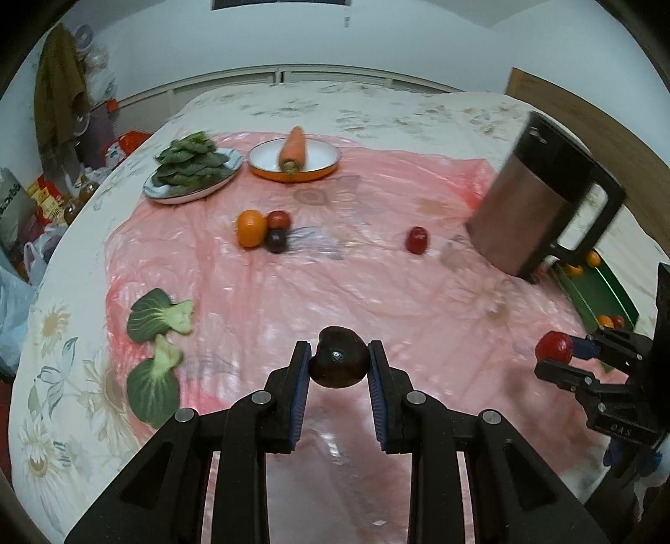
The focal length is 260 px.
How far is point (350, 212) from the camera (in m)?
0.351
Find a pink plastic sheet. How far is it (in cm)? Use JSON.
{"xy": [356, 268], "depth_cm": 28.7}
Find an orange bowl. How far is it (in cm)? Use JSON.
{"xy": [320, 157], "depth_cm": 44.4}
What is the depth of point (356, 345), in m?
0.109
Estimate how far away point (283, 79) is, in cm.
137.4
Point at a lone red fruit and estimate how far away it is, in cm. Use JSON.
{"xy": [417, 240], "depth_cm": 30.7}
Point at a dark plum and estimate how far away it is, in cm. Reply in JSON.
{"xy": [276, 240], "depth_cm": 28.7}
